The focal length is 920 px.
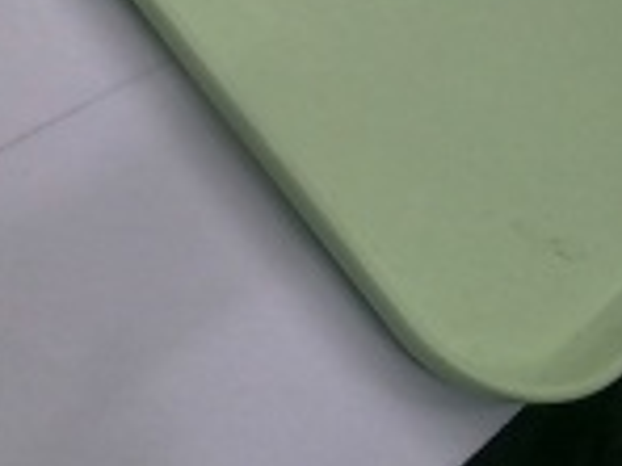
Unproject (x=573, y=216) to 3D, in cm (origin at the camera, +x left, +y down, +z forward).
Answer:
(-6.1, -0.4, 22.5)

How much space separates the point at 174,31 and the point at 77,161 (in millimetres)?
37

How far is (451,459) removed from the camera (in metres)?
0.193

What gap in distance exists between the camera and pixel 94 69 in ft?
0.651

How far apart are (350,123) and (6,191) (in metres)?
0.080

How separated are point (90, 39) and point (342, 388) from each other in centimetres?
9.4

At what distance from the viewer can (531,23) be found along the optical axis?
0.806 ft

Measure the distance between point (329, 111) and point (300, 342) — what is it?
0.055m

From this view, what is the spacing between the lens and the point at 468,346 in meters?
0.201

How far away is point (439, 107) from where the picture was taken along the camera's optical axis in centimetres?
22.4

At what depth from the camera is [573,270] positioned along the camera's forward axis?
21.9 cm

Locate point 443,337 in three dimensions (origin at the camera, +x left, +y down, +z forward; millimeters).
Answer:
(-27, 22, 200)

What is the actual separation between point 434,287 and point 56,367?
8.3 cm

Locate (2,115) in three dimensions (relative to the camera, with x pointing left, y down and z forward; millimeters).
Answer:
(66, -25, 186)

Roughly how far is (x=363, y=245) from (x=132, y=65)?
66mm

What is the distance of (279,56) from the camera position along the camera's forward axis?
0.213 meters

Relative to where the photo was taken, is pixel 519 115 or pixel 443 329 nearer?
pixel 443 329

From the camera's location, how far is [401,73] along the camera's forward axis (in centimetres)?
22.4

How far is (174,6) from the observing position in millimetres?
208
